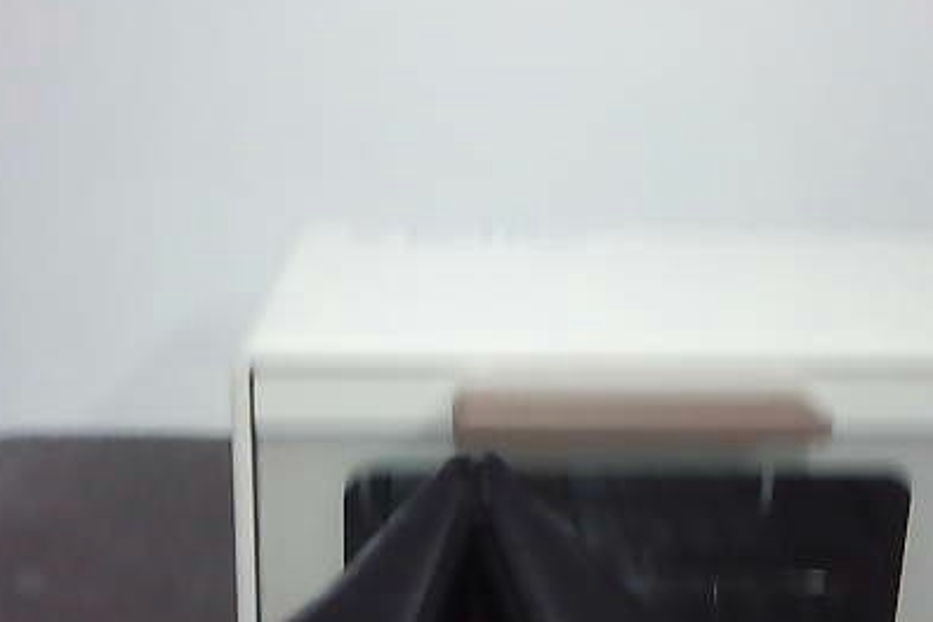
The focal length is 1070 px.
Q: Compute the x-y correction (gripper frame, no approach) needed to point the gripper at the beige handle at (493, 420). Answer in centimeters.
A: Move the gripper 0.7 cm to the right and 11.1 cm down.
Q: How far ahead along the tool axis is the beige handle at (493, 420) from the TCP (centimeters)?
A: 23.3 cm more.
